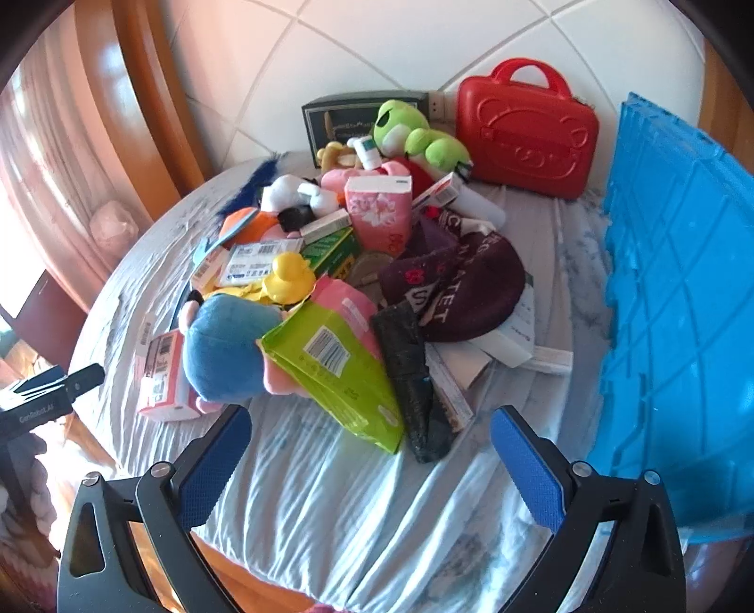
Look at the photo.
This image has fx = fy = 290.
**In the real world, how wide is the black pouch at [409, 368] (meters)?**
0.036 meters.

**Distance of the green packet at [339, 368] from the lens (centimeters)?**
23.8 centimeters.

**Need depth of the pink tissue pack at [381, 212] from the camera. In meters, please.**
0.367 meters.

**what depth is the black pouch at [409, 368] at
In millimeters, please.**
252 millimeters.

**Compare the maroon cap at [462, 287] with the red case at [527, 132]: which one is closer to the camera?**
The maroon cap.

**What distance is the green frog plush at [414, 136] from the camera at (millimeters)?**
416 millimeters.

